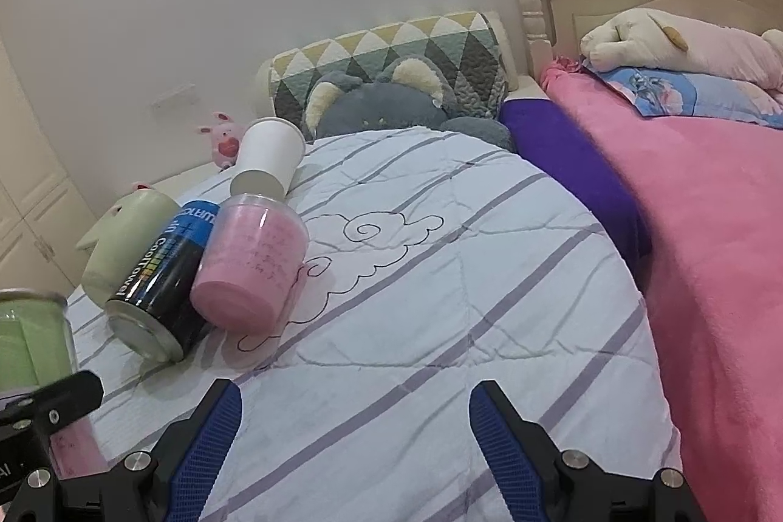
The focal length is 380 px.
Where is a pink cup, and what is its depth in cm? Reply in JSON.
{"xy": [257, 244], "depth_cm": 20.6}
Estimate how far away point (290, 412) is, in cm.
17.5
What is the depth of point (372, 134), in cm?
41.3
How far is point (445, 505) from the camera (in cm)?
12.1
